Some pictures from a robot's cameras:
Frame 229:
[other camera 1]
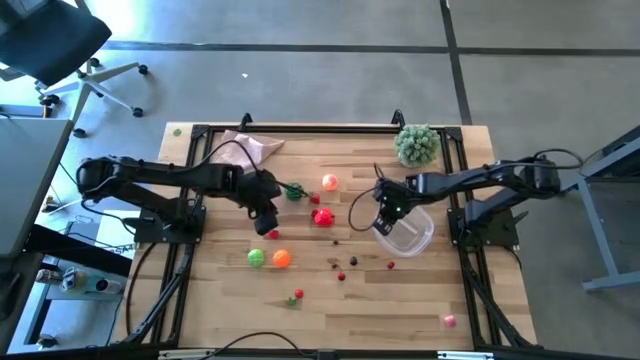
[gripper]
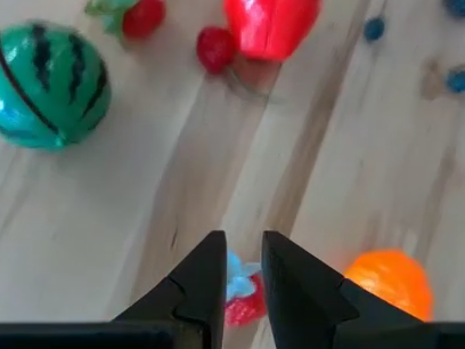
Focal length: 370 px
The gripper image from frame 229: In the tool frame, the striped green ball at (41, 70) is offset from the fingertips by 8cm to the left, 5cm up and 7cm forward.
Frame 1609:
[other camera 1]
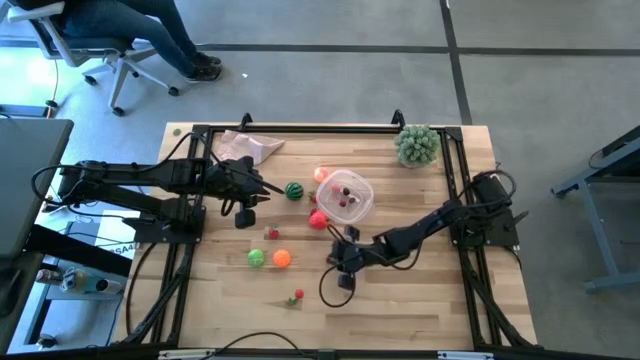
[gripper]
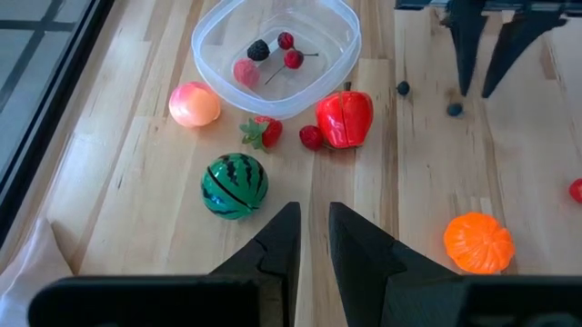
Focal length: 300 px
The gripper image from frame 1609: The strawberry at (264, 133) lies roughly 21cm from the fingertips.
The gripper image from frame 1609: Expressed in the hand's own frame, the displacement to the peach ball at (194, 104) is 12cm to the left, 1cm up and 22cm forward.
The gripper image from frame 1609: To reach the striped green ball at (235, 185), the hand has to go left.
